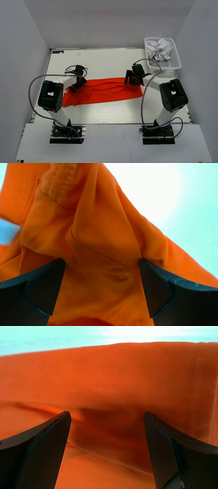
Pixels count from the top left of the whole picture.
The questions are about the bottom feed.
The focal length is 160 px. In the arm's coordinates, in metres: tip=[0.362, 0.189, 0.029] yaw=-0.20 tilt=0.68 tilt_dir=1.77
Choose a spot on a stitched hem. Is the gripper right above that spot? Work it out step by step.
Stitched hem: pixel (197, 378)
Where the gripper would land: (110, 412)
Error right in the image: about 0.072 m
Error up in the image: about 0.036 m
Image right, in the arm's axes = (cos(yaw), sin(yaw)) = (cos(-0.20), sin(-0.20)) = (0.980, -0.199)
Image up, in the arm's axes = (-sin(yaw), cos(yaw)) = (0.199, 0.980)
Move = error right * image right + error up * image up = 0.072 * (0.980, -0.199) + 0.036 * (0.199, 0.980) = (0.078, 0.021) m
Goal = tip + move = (0.362, 0.189) + (0.078, 0.021) = (0.440, 0.210) m
Distance to move = sqrt(0.078^2 + 0.021^2) = 0.081 m
Lined up (within 0.02 m)? 0.081 >= 0.02, so no
